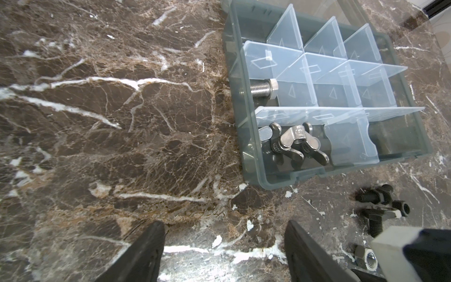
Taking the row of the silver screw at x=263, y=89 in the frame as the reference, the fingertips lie below it.
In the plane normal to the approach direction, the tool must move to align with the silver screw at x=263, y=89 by 2.0 inches right and 2.0 inches up.
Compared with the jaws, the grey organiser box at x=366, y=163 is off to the right.
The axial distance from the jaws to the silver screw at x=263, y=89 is 5.5 inches.
